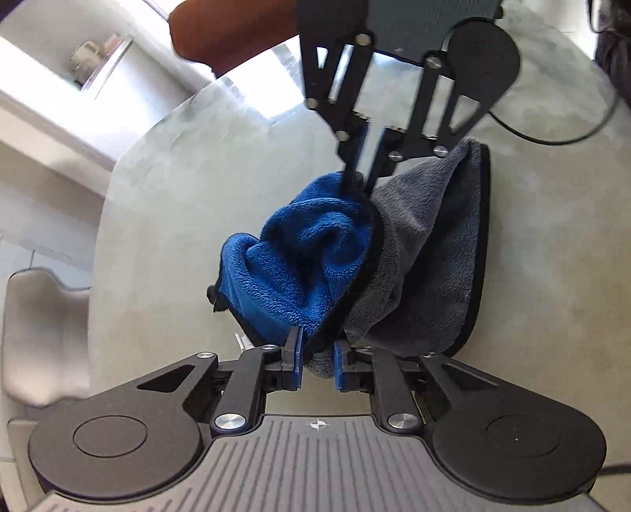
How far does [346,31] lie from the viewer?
11.3 cm

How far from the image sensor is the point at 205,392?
0.075 m

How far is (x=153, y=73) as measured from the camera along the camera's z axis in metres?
1.429

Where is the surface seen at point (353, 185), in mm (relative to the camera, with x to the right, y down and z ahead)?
(22, -48, 170)

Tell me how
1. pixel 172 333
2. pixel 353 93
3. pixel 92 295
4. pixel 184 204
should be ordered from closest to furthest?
1. pixel 353 93
2. pixel 172 333
3. pixel 184 204
4. pixel 92 295

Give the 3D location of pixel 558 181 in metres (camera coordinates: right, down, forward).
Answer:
(0.187, -0.066, 0.163)

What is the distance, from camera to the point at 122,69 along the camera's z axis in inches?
46.23

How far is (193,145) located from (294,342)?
363 mm

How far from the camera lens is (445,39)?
99mm

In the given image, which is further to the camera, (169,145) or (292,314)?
(169,145)

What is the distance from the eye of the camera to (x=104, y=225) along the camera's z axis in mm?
439

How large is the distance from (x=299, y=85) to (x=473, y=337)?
12.76 inches

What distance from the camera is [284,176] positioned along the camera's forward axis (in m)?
0.273

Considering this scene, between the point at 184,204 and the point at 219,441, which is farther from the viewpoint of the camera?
the point at 184,204

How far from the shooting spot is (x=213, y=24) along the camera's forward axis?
1.813 feet

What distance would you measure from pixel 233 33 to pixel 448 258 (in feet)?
2.670

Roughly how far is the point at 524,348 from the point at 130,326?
414 millimetres
